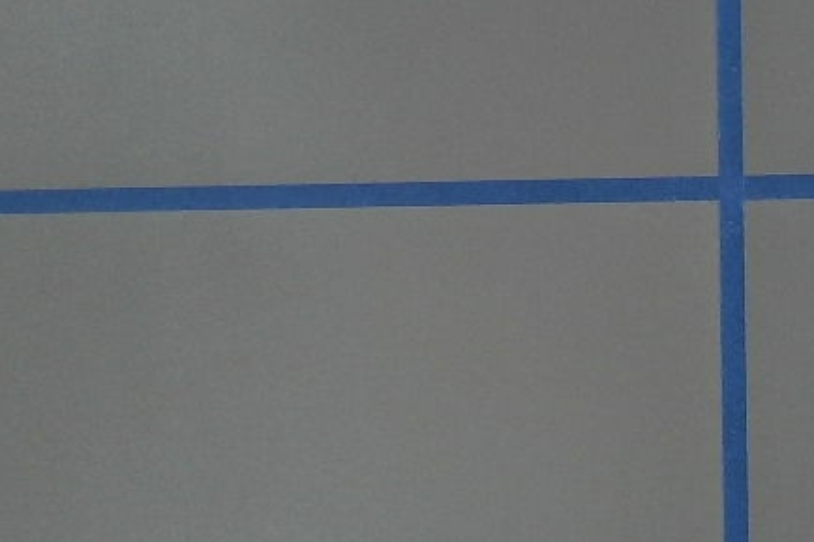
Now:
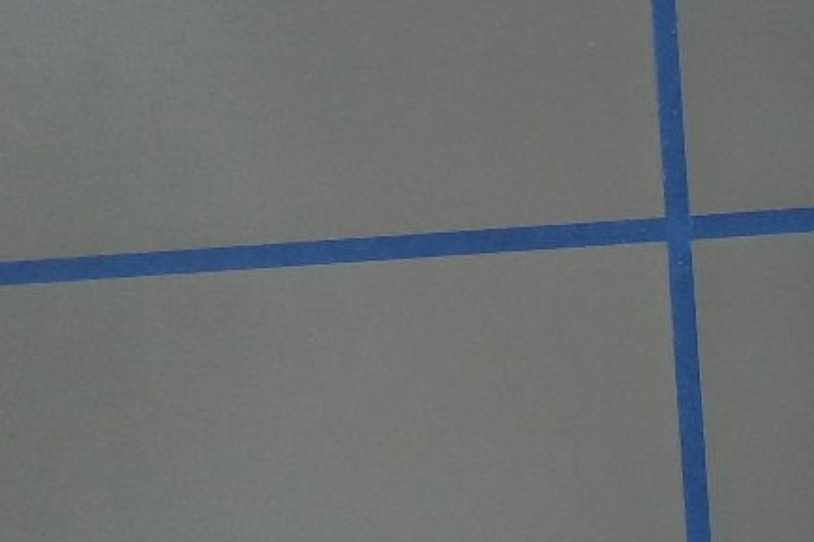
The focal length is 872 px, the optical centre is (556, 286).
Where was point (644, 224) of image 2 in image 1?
[697, 181]
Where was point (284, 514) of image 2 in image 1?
[315, 460]
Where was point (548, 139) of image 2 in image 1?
[603, 91]
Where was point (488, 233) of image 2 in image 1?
[537, 184]
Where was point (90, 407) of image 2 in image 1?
[121, 342]
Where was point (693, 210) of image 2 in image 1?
[747, 170]
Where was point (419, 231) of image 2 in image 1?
[466, 178]
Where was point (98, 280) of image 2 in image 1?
[135, 212]
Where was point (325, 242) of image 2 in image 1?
[369, 185]
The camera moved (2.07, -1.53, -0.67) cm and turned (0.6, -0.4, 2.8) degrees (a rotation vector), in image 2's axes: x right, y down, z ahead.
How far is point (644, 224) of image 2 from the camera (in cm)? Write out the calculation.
Match in image 1: (697, 181)
Lens distortion: small
Corrected for the turn = (697, 181) rotated by (-0.6, 0.4, -2.8) degrees = (698, 183)
Disparity in x = 698 - 644 = 54 px
Pixels from centre = 698 - 556 = 142 px
Depth = (focal length · move right - pixels from centre · move ahead) / disparity = (872 · 2.07 - 142 · (-0.67)) / 54 = (1805.04 - (-95.14)) / 54 = 1900.18 / 54 = 35.2 cm
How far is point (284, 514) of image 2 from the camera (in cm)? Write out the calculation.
Match in image 1: (315, 460)
Lens distortion: small
Corrected for the turn = (315, 460) rotated by (-0.6, 0.4, -2.8) degrees = (330, 481)
Disparity in x = 330 - 284 = 46 px
Pixels from centre = 330 - 556 = -226 px
Depth = (focal length · move right - pixels from centre · move ahead) / disparity = (872 · 2.07 - (-226) · (-0.67)) / 46 = (1805.04 - 151.42) / 46 = 1653.62 / 46 = 35.9 cm
